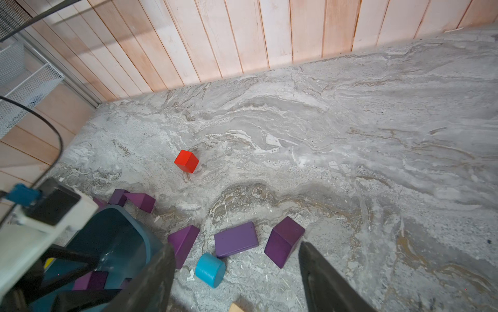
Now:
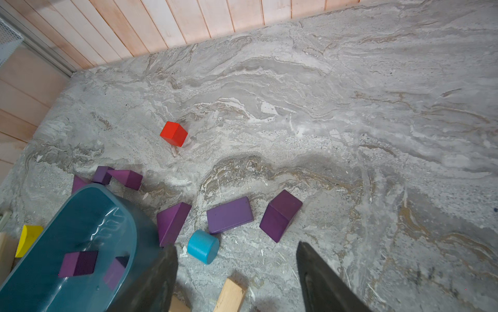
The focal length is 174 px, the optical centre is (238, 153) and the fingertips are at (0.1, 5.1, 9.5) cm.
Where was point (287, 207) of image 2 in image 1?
[290, 232]
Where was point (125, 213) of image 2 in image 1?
[141, 233]
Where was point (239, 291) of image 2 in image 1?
out of view
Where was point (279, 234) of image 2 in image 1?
[283, 259]
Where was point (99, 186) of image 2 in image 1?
[118, 207]
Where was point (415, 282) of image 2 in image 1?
out of view
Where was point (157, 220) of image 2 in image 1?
[168, 242]
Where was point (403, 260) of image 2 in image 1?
[404, 290]
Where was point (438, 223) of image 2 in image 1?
[435, 253]
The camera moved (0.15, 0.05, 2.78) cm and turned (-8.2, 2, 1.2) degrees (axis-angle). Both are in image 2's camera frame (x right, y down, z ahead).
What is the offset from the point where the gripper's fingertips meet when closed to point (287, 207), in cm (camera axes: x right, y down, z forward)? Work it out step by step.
Same point in image 1: (290, 232)
Lens distortion: small
Without the rotation = (290, 232) rotated by (8.2, -2, -1.2) degrees = (282, 202)
Disparity in x = 282 - 287 = -5 px, too small to triangulate
Estimated depth ≈ 20.9 cm
Right of the camera ≈ 5.9 cm
Down from the camera ≈ 6.0 cm
Offset = (right, down, depth) - fingertips = (5.9, 6.0, 20.9) - (0.1, 5.1, 9.5) = (5.8, 0.9, 11.4) cm
Would closing now pinch that exact spot? no
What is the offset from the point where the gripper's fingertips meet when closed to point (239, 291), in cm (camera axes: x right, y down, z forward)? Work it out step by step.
Same point in image 1: out of view, so can't triangulate
Estimated depth ≈ 19.4 cm
Right of the camera ≈ 0.0 cm
Down from the camera ≈ 14.3 cm
Offset = (right, down, depth) - fingertips = (0.0, 14.3, 19.4) - (0.1, 5.1, 9.5) = (-0.1, 9.2, 9.9) cm
Would closing now pinch that exact spot? no
